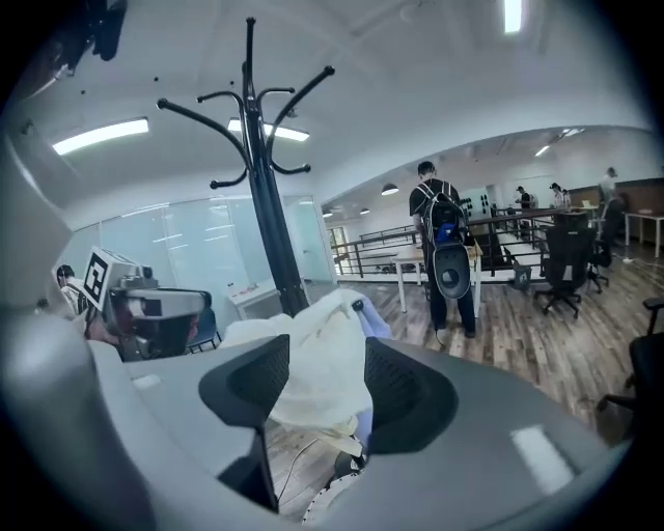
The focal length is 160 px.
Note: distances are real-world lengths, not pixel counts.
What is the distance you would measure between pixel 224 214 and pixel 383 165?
114.18 inches

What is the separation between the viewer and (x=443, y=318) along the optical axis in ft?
4.473

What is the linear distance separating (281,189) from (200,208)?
5.329 ft

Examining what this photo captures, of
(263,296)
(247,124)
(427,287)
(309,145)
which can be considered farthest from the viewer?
(309,145)

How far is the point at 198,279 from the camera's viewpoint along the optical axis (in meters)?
1.999

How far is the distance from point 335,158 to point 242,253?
271.2 cm

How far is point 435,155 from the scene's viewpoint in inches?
74.76

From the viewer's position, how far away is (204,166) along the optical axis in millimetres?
2059

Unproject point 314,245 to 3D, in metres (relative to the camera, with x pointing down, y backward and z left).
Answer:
(-0.377, -3.858, 0.370)

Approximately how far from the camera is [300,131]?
6.247ft

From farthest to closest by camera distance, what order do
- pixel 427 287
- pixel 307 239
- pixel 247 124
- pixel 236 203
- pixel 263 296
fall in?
pixel 307 239, pixel 236 203, pixel 427 287, pixel 263 296, pixel 247 124

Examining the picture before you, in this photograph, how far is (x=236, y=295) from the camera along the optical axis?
198.8 centimetres

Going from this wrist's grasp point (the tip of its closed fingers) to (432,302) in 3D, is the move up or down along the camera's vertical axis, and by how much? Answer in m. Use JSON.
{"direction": "down", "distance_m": 0.375}

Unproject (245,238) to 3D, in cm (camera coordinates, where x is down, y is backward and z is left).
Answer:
(-39.5, -255.5, 148.6)

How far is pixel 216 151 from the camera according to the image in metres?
2.123

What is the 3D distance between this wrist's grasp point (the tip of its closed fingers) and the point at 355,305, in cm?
17.7

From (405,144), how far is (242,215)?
304.3 centimetres

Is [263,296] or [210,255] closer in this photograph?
[263,296]

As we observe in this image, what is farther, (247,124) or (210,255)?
(210,255)

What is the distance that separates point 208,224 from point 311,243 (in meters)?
2.316

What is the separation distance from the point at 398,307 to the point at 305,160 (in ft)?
11.828

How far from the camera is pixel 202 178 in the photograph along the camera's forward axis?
6.751 ft

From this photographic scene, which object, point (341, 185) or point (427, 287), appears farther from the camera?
point (341, 185)

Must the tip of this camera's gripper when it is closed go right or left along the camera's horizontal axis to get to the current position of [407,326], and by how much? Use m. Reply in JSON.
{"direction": "right", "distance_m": 0.902}

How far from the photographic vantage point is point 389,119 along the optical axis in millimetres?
2061

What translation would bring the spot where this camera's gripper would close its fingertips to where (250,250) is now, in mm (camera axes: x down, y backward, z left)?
(-230, -2499, 1397)

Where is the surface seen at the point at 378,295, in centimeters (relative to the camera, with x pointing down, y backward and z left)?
(61.6, -268.1, -85.9)
